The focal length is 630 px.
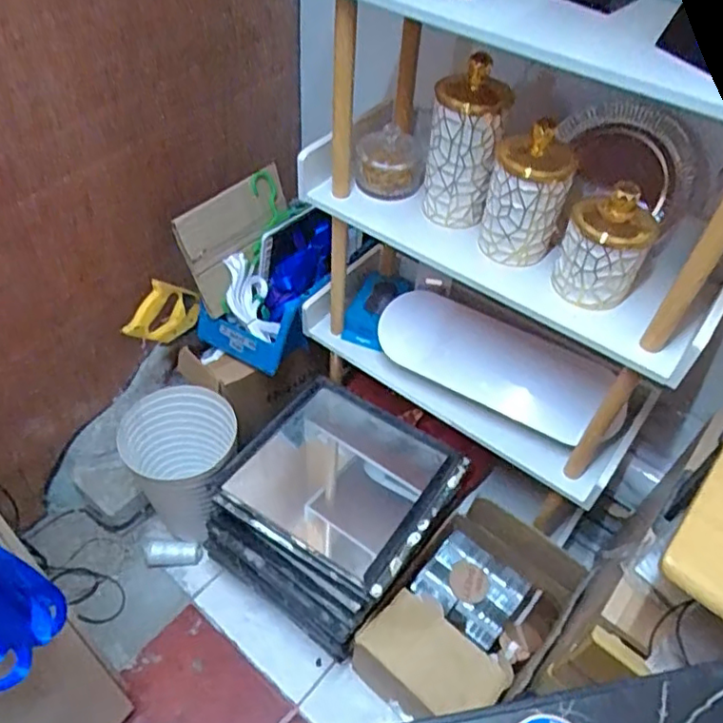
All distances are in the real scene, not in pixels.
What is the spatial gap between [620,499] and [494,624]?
35.2cm

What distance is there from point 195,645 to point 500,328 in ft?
2.77

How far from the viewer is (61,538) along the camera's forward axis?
1.35 m

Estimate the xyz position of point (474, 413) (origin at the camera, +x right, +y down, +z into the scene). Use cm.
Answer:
(21.0, 9.7, 116.5)

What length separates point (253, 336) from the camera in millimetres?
1234

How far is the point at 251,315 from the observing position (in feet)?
4.24

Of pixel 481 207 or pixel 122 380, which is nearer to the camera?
pixel 481 207

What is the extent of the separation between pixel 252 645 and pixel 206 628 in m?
0.10

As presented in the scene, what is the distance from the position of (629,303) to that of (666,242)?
133 millimetres

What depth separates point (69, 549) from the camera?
1.34m

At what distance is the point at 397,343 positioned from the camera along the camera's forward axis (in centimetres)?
118.4

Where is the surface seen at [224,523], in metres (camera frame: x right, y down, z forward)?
(-0.248, 0.295, 1.136)

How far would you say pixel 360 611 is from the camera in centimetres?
103.5

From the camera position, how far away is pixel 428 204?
3.234ft

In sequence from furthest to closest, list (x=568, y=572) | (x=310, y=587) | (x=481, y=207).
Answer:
(x=568, y=572) → (x=310, y=587) → (x=481, y=207)

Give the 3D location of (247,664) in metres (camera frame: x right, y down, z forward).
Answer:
(-0.219, 0.583, 1.204)

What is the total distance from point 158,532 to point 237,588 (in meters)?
0.21

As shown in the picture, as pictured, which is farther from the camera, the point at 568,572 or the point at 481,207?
the point at 568,572

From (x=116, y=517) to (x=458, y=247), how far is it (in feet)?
3.06

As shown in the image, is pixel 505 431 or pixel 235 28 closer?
pixel 505 431

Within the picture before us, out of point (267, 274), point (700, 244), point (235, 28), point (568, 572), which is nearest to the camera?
point (700, 244)

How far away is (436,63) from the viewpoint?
107.1 centimetres

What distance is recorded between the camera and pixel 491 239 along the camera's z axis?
0.90 meters
